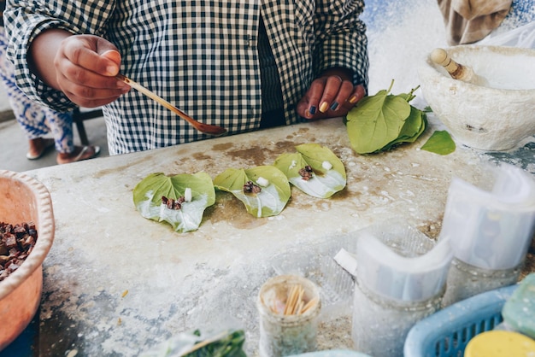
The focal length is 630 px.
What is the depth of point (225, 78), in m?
0.97
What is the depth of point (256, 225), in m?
0.80
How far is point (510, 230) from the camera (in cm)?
59.8
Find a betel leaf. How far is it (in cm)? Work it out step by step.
Position in the image: (174, 191)
Opposite edges: (133, 198), (214, 199)
Span in pixels = √((214 − 133)² + (199 − 198)²) = 81 px
True span ≈ 10.8 cm
Distance from the camera = focal length × true span ÷ span in pixels = 630 × 10.8 ÷ 81 = 84.0 cm
